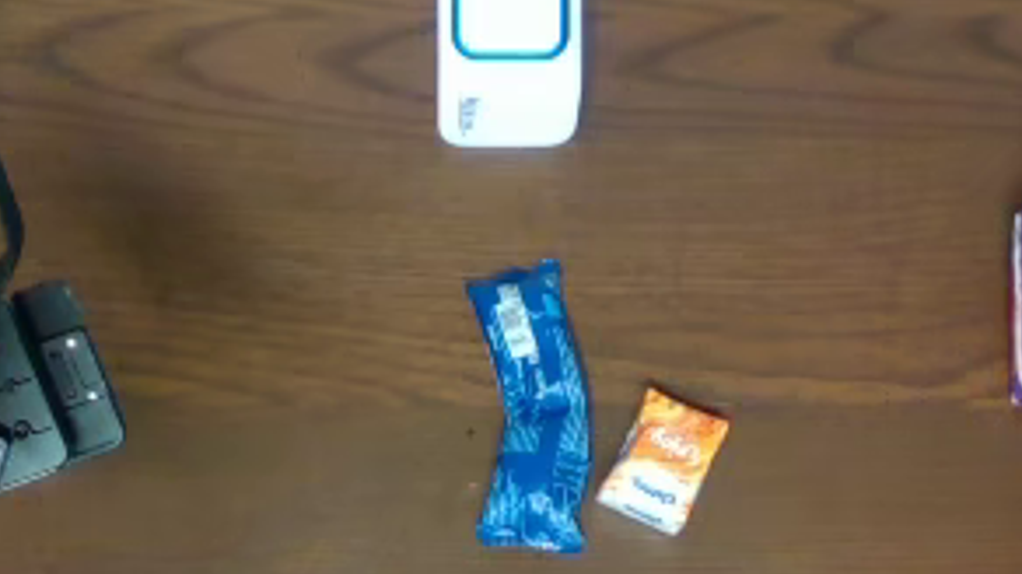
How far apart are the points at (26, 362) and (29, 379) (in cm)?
0.6
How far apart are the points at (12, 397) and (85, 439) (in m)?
0.04
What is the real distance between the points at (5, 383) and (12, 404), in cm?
0.8
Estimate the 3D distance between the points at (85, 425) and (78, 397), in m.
0.01
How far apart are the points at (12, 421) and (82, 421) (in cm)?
3.0
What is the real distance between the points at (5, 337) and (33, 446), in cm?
4.0
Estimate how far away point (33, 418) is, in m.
0.58
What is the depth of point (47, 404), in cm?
57.7
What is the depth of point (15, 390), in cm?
57.6
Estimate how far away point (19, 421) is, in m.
0.58
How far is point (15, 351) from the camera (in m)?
0.57
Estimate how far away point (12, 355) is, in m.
0.57
